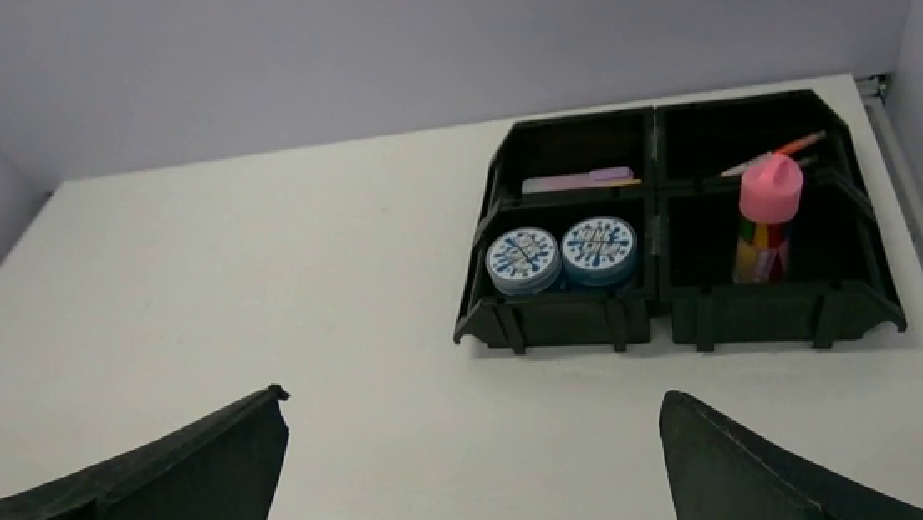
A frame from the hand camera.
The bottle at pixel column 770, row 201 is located 15.8 in from the end effector's fingertips.
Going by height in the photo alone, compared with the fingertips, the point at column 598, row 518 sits lower.
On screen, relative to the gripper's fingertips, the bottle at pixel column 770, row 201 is higher.
